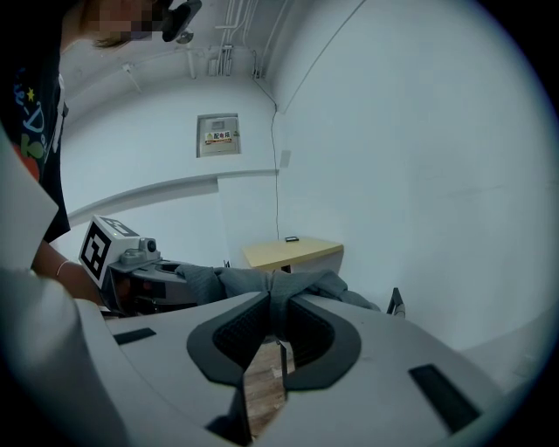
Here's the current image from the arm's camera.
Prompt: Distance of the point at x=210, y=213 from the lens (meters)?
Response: Approx. 1.289m

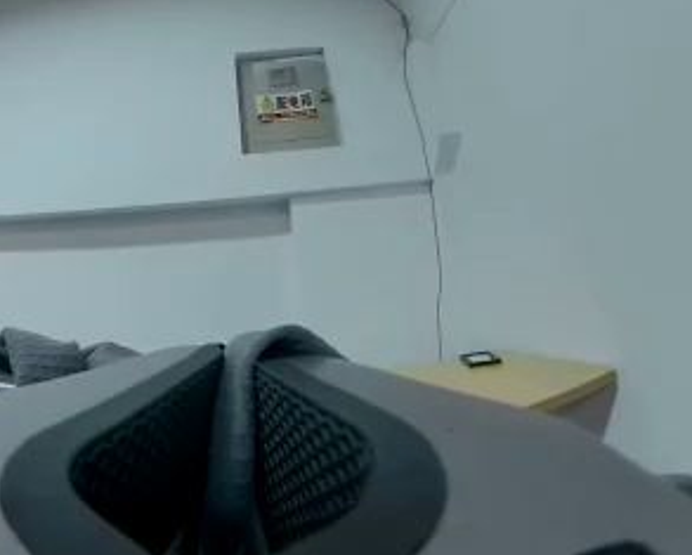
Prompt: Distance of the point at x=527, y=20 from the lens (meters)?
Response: Approx. 0.944m

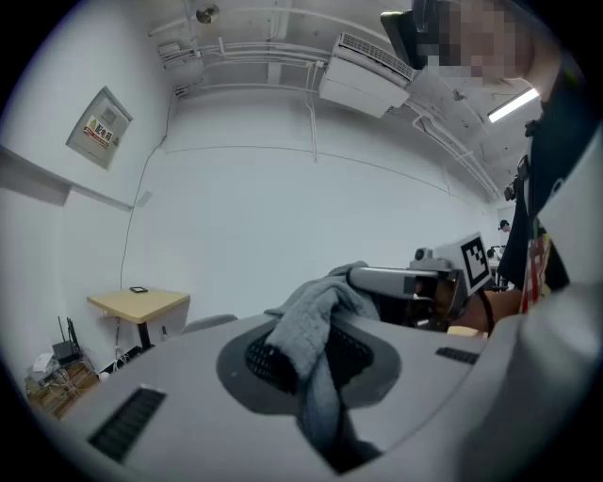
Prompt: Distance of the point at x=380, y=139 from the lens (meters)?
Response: Approx. 1.548m

